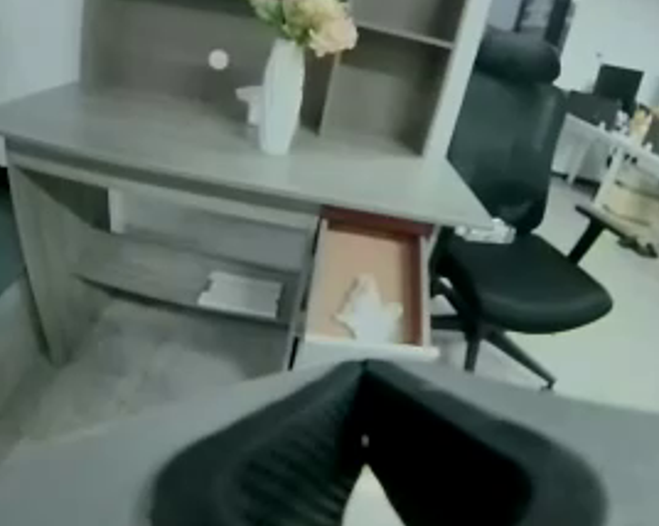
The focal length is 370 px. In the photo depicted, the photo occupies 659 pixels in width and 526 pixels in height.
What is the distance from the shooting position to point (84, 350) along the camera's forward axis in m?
1.009

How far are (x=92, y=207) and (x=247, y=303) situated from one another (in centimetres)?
51.1

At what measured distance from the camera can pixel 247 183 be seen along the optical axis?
55.5 cm

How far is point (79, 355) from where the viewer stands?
992 millimetres

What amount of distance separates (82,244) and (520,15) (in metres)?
4.525

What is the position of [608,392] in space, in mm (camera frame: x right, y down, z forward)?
(1069, 556, 1254)

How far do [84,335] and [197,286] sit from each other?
43.8 centimetres

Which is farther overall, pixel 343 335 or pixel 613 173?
pixel 613 173

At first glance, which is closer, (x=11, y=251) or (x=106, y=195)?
(x=11, y=251)

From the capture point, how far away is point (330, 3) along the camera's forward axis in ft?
1.700

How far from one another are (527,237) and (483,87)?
1.832ft

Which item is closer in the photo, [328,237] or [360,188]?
[360,188]

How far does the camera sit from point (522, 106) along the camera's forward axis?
112.5 cm

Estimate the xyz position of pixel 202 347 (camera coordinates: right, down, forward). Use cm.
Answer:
(-38.9, 27.0, 114.3)

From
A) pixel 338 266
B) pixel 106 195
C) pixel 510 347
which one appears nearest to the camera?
pixel 338 266

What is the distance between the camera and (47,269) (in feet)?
2.660

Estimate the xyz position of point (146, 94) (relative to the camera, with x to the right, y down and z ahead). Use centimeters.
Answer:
(-48.4, -41.8, 84.1)

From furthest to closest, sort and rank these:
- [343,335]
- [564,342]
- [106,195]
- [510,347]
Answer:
[564,342] → [510,347] → [106,195] → [343,335]

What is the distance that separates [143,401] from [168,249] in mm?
418

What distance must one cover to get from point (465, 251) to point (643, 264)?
7.381 feet

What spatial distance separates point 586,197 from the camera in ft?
10.594

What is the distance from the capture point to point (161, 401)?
0.970 meters

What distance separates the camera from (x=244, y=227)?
1.107 meters
